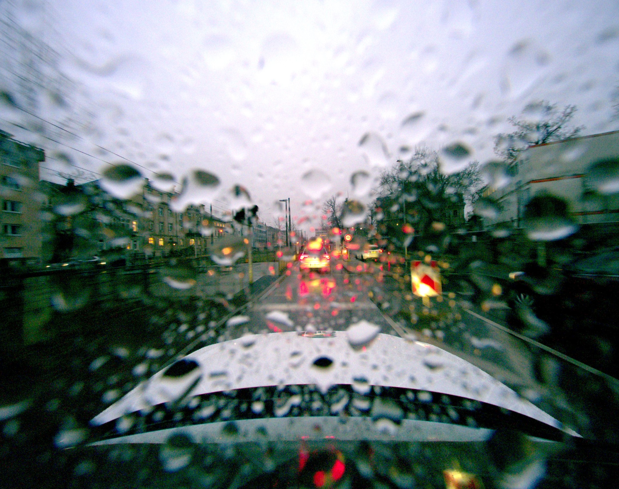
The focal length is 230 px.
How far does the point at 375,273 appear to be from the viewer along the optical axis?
5.42 metres

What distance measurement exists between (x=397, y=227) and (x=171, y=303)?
6.24 meters

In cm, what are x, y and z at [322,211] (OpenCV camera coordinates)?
(67, -260, 1917)

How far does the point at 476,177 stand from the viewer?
190 inches

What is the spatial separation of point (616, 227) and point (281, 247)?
22.8m

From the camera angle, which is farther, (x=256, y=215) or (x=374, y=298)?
(x=256, y=215)

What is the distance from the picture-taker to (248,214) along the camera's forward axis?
8850 mm

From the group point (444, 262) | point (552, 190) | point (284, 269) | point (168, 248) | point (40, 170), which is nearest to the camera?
point (40, 170)

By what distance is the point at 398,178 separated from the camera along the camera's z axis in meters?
5.37

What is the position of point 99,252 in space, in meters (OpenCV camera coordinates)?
(-35.33, 1.50, 38.14)

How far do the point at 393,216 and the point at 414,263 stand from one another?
3.77 ft

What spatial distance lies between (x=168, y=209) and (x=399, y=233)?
6866 cm

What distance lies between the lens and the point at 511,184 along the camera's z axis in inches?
912

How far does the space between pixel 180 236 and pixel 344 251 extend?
60.7 metres

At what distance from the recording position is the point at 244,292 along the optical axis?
22.8 feet

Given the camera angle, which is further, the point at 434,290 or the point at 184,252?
the point at 184,252

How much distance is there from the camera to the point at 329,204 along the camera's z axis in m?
19.1

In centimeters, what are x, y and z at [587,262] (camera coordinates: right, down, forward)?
(408, 28, 346)

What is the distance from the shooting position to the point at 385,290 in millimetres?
5405

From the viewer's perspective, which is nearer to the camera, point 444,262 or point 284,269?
point 444,262

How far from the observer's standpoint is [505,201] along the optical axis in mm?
24942

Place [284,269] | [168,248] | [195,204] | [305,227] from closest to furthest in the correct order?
[305,227] < [284,269] < [168,248] < [195,204]

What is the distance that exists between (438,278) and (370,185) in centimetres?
259
